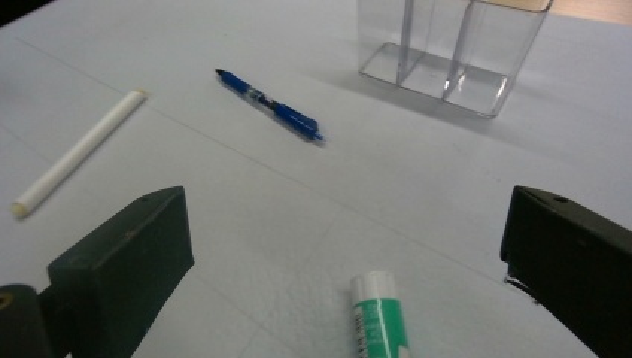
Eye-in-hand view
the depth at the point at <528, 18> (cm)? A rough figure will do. 19 cm
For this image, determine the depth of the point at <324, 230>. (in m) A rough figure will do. 0.22 m
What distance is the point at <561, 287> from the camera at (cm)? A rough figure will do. 7 cm
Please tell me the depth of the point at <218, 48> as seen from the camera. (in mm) 358 mm
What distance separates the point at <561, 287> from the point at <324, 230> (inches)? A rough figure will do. 6 in
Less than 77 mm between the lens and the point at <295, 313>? no
